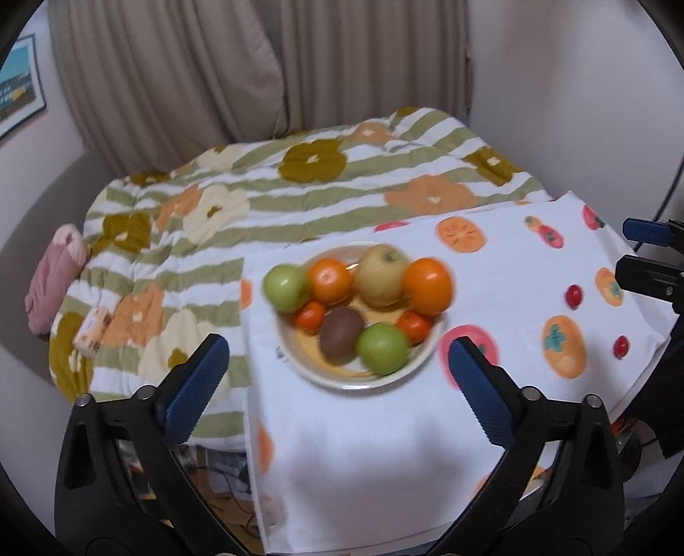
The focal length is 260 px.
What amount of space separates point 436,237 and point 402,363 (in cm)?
23.0

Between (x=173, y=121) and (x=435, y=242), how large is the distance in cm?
132.2

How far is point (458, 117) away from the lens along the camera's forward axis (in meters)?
1.260

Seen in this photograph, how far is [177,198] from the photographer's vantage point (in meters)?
0.903

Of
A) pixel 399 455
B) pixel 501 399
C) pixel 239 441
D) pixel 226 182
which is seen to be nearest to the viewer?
pixel 501 399

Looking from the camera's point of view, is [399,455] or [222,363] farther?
[399,455]

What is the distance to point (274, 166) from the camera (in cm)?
95.3

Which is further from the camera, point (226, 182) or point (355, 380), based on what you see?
point (226, 182)

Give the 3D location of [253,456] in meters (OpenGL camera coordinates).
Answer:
(-0.081, -0.182, -0.188)

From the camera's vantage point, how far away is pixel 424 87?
116.9 centimetres

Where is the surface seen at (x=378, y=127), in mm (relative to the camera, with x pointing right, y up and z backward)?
(186, 632, -1109)

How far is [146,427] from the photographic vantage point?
1.80 inches

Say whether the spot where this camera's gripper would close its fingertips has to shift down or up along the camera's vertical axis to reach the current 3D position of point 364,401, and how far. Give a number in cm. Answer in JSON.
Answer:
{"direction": "down", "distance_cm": 11.3}

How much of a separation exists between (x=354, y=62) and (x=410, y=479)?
144.8 centimetres

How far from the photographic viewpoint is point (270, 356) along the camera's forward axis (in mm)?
295

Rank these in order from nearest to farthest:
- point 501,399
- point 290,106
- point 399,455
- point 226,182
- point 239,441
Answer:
point 501,399 → point 399,455 → point 239,441 → point 226,182 → point 290,106

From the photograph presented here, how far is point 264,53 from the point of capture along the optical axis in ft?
2.555

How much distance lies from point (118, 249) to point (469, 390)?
39.67 inches

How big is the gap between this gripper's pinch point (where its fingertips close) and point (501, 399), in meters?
0.086

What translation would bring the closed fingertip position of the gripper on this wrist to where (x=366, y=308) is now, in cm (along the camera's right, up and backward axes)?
(3.4, -2.2, -19.2)

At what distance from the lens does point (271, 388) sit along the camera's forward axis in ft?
0.877

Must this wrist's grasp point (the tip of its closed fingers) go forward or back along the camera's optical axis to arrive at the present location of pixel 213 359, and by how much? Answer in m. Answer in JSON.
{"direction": "back", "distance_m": 0.041}

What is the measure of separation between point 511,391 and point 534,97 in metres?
1.269

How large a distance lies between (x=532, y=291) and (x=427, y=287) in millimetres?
207

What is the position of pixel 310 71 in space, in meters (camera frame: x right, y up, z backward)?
(-0.137, 0.915, -1.014)

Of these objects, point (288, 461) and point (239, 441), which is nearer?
point (288, 461)

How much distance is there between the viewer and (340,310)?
0.286m
